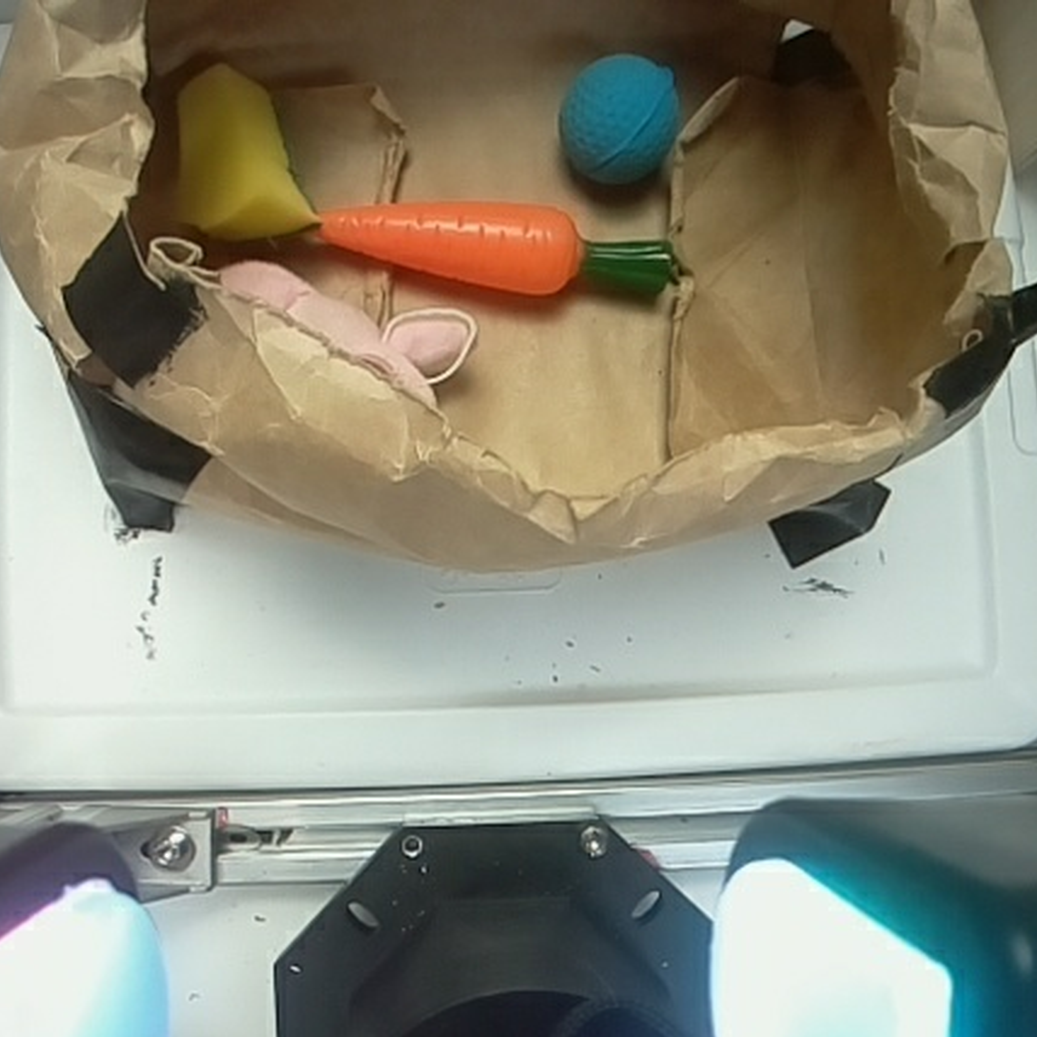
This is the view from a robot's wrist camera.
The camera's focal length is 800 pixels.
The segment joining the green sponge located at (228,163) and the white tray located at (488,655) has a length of 183 mm.
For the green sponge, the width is 37 mm.
